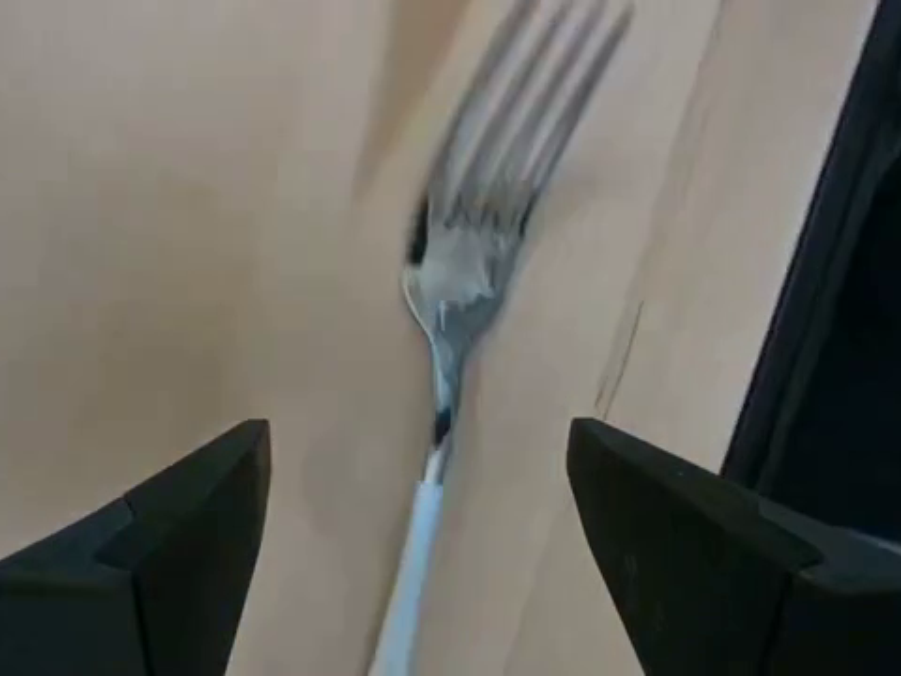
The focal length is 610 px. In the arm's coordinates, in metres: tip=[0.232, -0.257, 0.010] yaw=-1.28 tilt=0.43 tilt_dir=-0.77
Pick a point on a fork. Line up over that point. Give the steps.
Fork: at (453, 299)
Where the gripper would land: (389, 423)
Error right in the picture ~ 0.015 m
Error up in the picture ~ 0.025 m
Picture right, in the arm's axes = (cos(yaw), sin(yaw)) = (cos(-1.28), sin(-1.28)) = (0.287, -0.958)
Picture up, in the arm's axes = (-sin(yaw), cos(yaw)) = (0.958, 0.287)
Move = error right * picture right + error up * picture up = 0.015 * (0.287, -0.958) + 0.025 * (0.958, 0.287) = (0.028, -0.007) m
Goal = tip + move = (0.232, -0.257) + (0.028, -0.007) = (0.260, -0.264) m
Distance to move = sqrt(0.028**2 + (-0.007)**2) = 0.029 m
Lined up already (within 0.02 m)? 0.029 >= 0.02, so no
